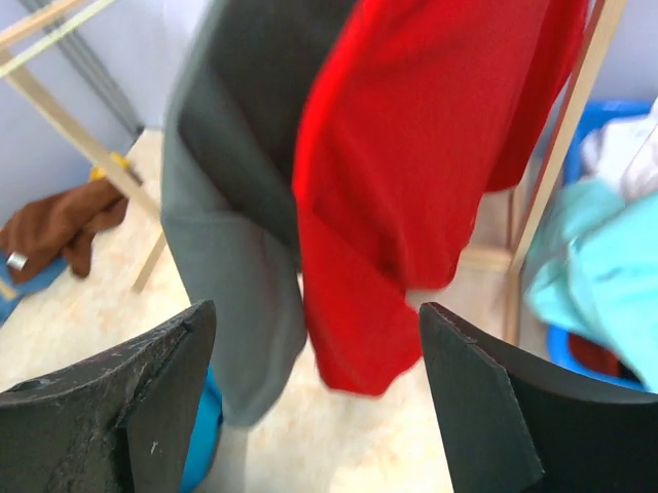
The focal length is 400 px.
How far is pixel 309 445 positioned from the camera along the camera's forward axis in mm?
510

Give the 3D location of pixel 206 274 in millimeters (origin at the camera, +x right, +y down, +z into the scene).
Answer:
(-62, 13, 205)

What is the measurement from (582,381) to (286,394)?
516 mm

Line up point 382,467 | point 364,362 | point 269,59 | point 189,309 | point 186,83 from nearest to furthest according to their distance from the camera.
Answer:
point 189,309, point 186,83, point 269,59, point 364,362, point 382,467

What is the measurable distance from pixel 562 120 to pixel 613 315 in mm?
178

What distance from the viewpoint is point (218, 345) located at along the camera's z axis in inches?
8.97

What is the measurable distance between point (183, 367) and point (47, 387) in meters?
0.04

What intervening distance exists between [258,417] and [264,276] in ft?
0.33

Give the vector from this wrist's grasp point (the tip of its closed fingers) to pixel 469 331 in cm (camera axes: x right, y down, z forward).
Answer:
(4.2, 0.2, -4.0)

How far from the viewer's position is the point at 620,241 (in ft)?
1.21

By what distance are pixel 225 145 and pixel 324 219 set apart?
5.8 cm

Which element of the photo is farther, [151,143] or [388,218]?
[151,143]

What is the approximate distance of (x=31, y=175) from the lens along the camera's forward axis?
30.82 inches

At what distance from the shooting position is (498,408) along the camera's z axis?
8.3 cm

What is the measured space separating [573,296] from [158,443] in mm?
387

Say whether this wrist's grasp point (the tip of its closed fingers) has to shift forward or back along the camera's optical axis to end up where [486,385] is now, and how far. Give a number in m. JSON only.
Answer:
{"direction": "back", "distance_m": 0.060}

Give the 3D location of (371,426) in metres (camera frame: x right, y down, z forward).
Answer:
(0.054, 0.223, 0.506)

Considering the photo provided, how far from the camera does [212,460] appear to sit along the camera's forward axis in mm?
513

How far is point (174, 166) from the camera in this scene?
0.584 feet

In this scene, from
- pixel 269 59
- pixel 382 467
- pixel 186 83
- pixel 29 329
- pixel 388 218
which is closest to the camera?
pixel 186 83

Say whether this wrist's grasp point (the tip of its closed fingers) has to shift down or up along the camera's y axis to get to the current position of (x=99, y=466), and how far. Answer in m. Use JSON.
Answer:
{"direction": "down", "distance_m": 0.018}

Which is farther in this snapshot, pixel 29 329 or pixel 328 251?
pixel 29 329

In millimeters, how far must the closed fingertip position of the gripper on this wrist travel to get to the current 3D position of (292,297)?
117

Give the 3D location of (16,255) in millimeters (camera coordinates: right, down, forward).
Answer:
(-540, 9, 690)

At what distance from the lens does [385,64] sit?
0.17 m

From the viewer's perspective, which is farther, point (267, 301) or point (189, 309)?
point (267, 301)

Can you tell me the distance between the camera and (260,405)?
0.861 feet
